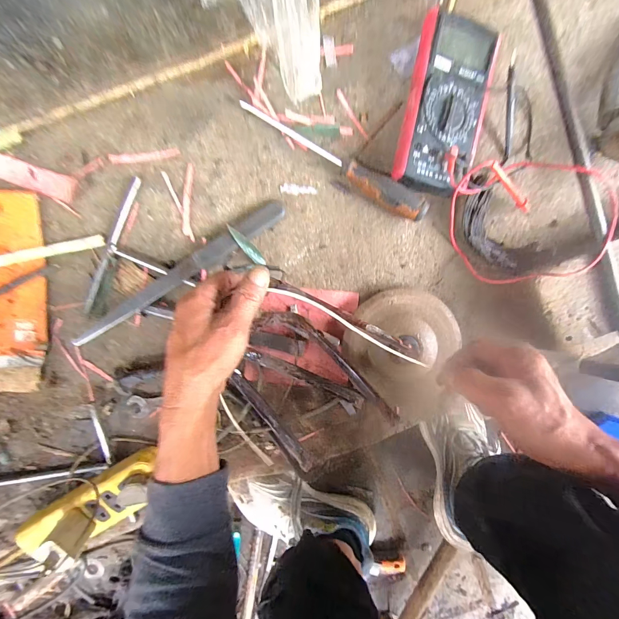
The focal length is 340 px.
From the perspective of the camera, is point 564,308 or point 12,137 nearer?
point 564,308

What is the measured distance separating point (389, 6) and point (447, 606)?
0.992 metres

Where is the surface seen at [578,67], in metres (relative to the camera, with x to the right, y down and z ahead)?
(0.334, -0.298, 0.420)

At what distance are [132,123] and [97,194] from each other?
9.4 cm

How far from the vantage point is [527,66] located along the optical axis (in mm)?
423

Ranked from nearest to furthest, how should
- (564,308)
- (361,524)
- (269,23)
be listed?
(269,23) < (564,308) < (361,524)

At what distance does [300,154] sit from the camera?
41.7 cm

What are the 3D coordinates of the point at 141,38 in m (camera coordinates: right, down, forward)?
(-0.173, -0.278, 0.369)

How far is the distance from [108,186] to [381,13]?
1.270 feet

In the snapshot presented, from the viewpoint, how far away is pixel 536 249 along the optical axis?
398 mm

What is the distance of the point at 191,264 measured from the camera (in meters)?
0.411

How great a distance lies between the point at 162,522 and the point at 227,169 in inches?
14.61

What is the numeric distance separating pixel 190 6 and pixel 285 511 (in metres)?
0.658

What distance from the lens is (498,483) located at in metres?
0.303

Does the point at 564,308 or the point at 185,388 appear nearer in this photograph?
the point at 185,388

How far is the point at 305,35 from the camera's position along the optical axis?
33.3 centimetres

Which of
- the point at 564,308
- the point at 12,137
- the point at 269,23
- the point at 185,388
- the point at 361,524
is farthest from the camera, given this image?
the point at 361,524

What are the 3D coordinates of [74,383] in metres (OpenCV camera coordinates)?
(-0.297, 0.095, 0.438)

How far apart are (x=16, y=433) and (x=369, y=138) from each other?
57.7 cm

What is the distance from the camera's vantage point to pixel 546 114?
1.373 feet

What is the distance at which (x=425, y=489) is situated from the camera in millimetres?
625

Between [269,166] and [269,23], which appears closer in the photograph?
[269,23]

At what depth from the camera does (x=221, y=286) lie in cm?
32.8
